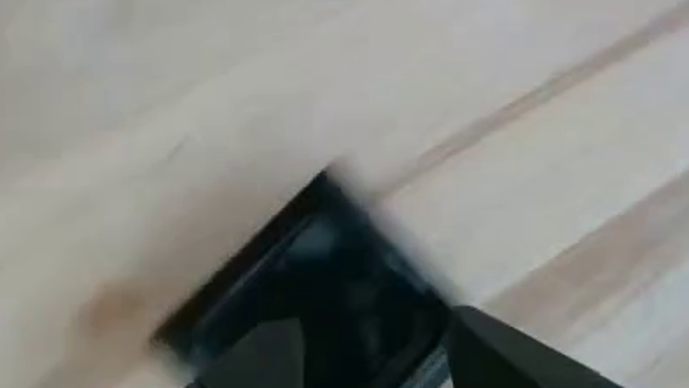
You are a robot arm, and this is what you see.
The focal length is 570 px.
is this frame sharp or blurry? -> It's blurry, with soft edges across the frame.
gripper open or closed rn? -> Open, fingers apart
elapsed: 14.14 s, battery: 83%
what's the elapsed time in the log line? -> The elapsed time is 14.14 s.
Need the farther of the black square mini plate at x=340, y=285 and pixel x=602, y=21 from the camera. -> Pixel x=602, y=21.
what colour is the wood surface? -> Pale beige with light brown streaks
